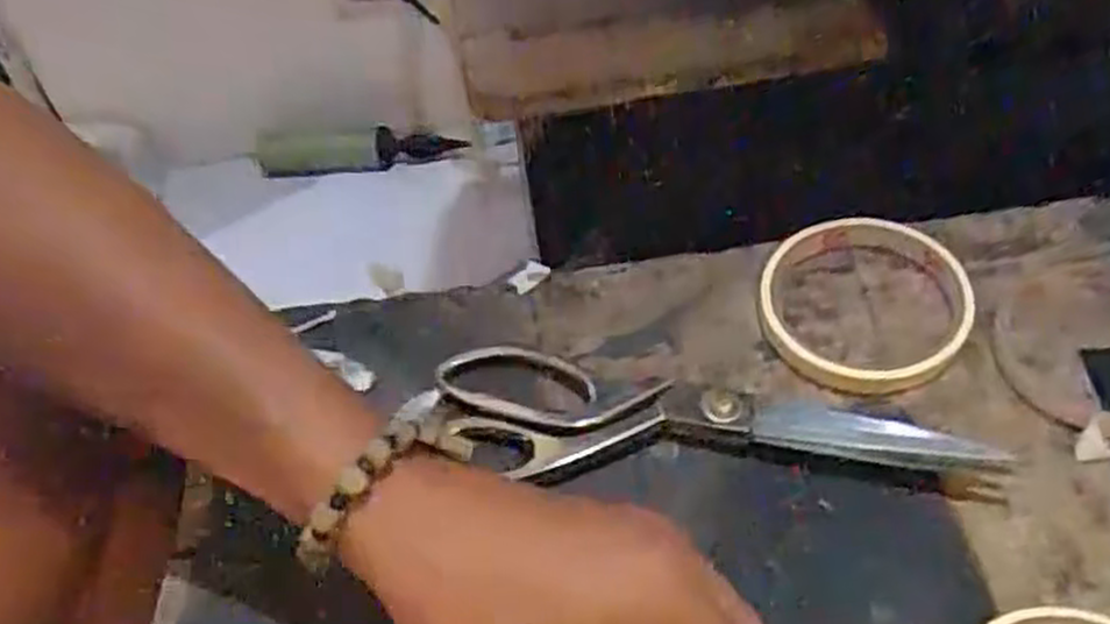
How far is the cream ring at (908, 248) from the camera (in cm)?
41.2
